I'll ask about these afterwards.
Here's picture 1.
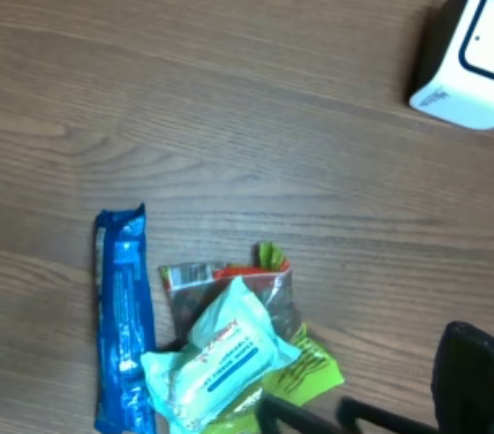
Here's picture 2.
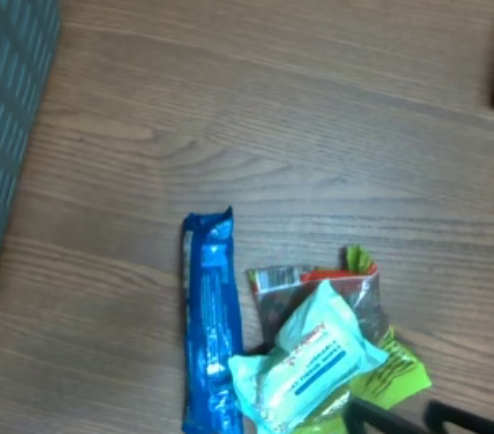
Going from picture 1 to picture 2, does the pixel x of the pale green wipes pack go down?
no
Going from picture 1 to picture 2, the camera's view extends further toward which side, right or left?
left
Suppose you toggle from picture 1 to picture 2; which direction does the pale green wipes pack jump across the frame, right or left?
right
